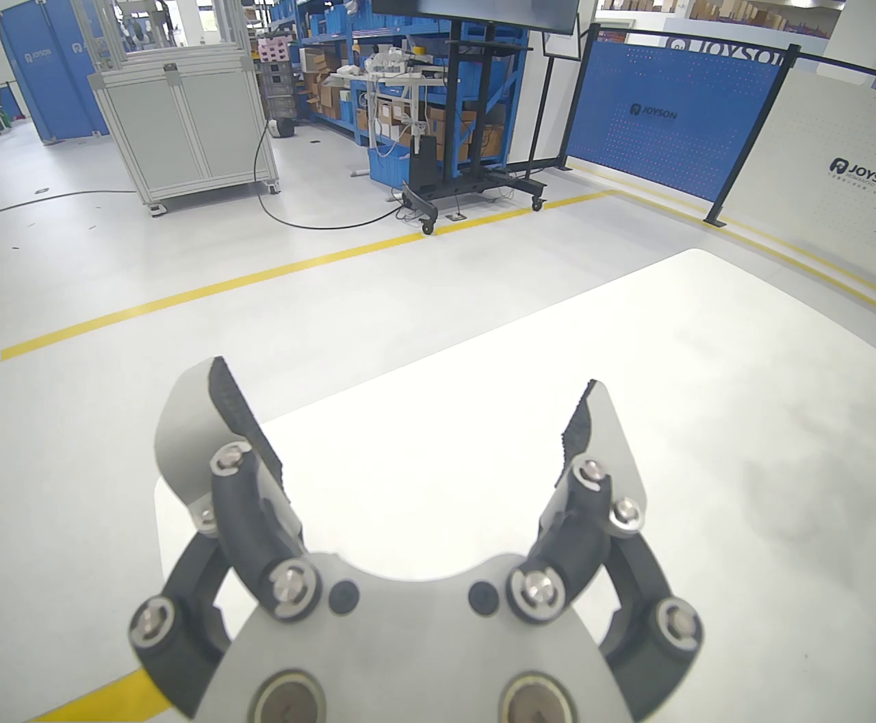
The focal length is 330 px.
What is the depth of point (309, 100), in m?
4.382
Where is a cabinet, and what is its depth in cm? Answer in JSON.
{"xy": [183, 123], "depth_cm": 199.7}
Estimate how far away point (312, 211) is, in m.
2.317
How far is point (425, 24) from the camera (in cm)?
231.7
